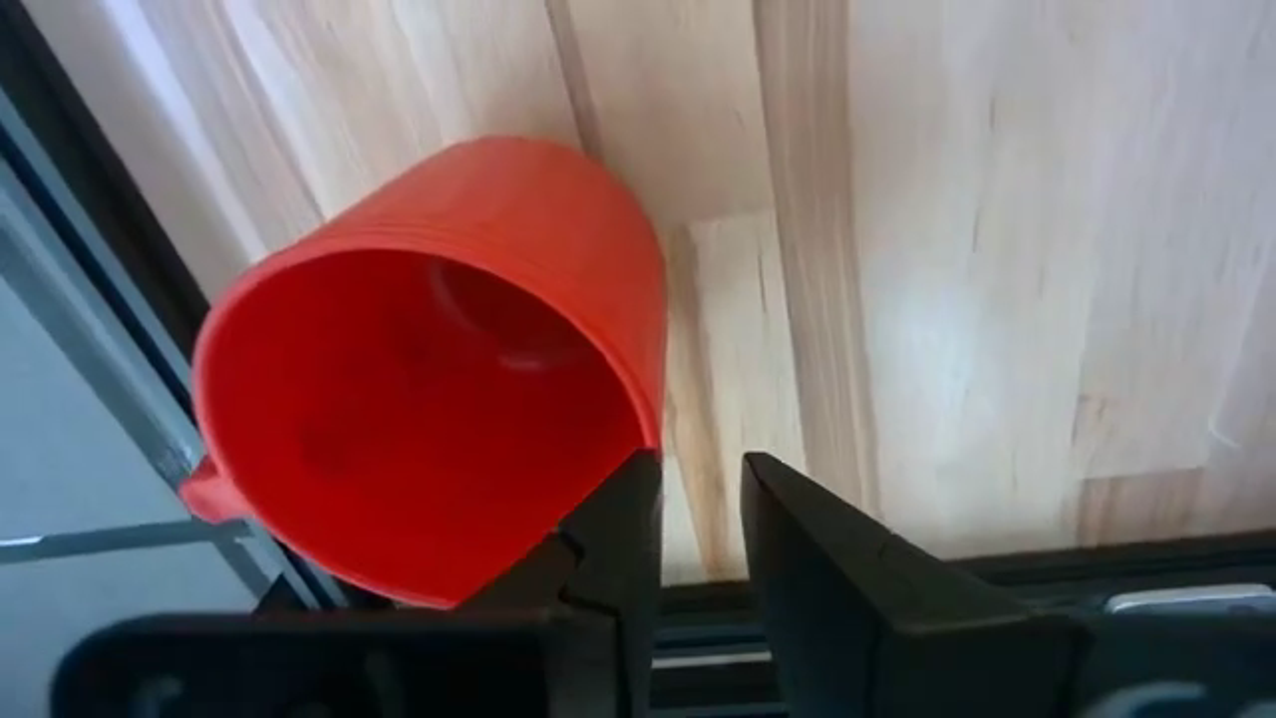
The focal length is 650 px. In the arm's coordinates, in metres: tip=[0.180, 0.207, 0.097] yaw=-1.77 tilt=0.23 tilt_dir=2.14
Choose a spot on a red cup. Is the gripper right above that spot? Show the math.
Red cup: pixel (475, 302)
Spot straight below the gripper: (732, 267)
Error right in the image ≈ -0.078 m
Error up in the image ≈ -0.010 m
Image right, in the arm's axes = (cos(yaw), sin(yaw)) = (cos(-1.77), sin(-1.77)) = (-0.198, -0.980)
Image up, in the arm's axes = (-sin(yaw), cos(yaw)) = (0.980, -0.198)
Move = error right × image right + error up × image up = -0.078 × (-0.198, -0.980) + (-0.010) × (0.980, -0.198) = (0.006, 0.078) m
New position = tip + move = (0.180, 0.207) + (0.006, 0.078) = (0.186, 0.285) m
Length of the move = √(0.006² + 0.078²) = 0.078 m
Lined up (within 0.02 m)? 0.078 ≥ 0.02, so no
